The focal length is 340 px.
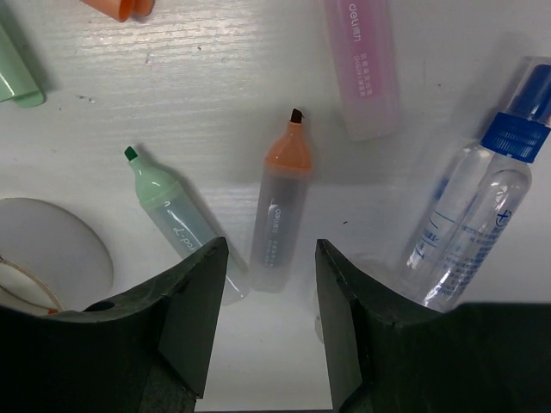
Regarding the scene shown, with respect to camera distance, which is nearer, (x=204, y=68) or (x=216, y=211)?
(x=204, y=68)

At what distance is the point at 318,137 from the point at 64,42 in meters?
0.123

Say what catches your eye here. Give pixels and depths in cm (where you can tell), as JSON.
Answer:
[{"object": "pink marker", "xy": [362, 60], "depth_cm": 14.7}, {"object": "green marker", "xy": [176, 215], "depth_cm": 17.9}, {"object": "clear blue-capped bottle", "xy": [473, 224]}, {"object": "orange marker", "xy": [280, 215], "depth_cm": 18.4}]

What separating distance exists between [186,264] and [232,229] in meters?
0.079

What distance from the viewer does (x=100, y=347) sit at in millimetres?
50

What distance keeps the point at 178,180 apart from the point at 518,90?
0.544 feet

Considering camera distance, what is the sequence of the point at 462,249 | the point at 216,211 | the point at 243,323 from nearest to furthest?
the point at 462,249, the point at 216,211, the point at 243,323

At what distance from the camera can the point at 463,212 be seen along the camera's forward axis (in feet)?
0.538

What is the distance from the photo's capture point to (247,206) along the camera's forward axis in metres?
0.184

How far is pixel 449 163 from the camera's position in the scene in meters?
0.171

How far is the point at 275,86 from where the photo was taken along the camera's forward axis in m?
0.157

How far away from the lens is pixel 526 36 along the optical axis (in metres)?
0.146

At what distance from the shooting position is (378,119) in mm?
155

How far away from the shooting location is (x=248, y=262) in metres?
0.200

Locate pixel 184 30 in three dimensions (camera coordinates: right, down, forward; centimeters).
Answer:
(-4.3, -7.6, 14.7)

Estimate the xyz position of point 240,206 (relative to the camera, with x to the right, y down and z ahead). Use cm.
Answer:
(-2.3, 0.2, 18.4)

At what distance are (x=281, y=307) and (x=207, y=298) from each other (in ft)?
0.345

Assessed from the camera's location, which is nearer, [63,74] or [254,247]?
[63,74]
